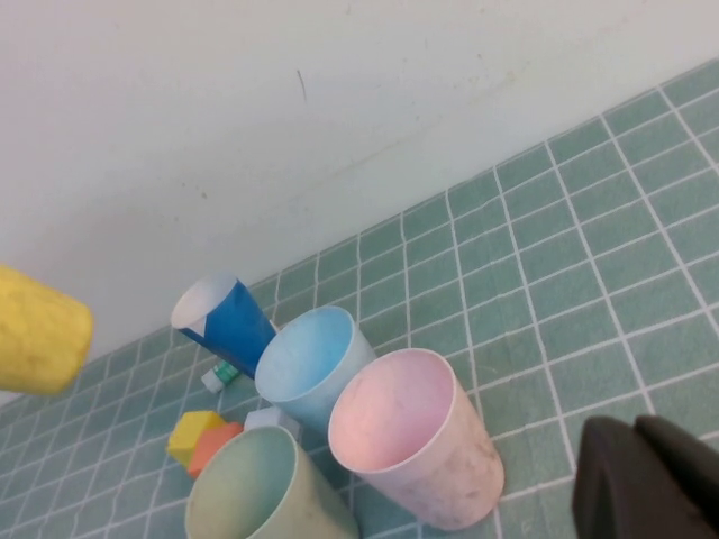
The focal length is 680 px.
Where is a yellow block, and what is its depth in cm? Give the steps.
Location: (193, 423)
Opposite edges: (171, 456), (211, 411)
Size in pixels = sqrt((211 - 171)**2 + (456 - 411)**2) = 60 px
Physical size ~ 4.1 cm
Depth = focal length * physical size / size in pixels = 680 * 4.1 / 60 = 46.5 cm
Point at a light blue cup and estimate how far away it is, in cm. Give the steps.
Location: (318, 353)
Opposite edges: (283, 410), (346, 312)
Size in pixels = sqrt((346 - 283)**2 + (410 - 312)**2) = 117 px
Physical size ~ 7.0 cm
Depth = focal length * physical size / size in pixels = 680 * 7.0 / 117 = 40.7 cm
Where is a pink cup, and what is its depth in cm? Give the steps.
Location: (408, 431)
Opposite edges: (362, 477), (476, 413)
Size in pixels = sqrt((476 - 362)**2 + (477 - 413)**2) = 131 px
Physical size ~ 6.6 cm
Depth = focal length * physical size / size in pixels = 680 * 6.6 / 131 = 34.3 cm
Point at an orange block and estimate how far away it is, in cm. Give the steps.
Location: (214, 438)
Opposite edges: (188, 465), (232, 422)
Size in pixels = sqrt((232 - 188)**2 + (465 - 422)**2) = 62 px
Physical size ~ 4.2 cm
Depth = focal length * physical size / size in pixels = 680 * 4.2 / 62 = 46.1 cm
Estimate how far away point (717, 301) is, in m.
0.367
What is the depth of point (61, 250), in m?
0.638
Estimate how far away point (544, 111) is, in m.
0.539
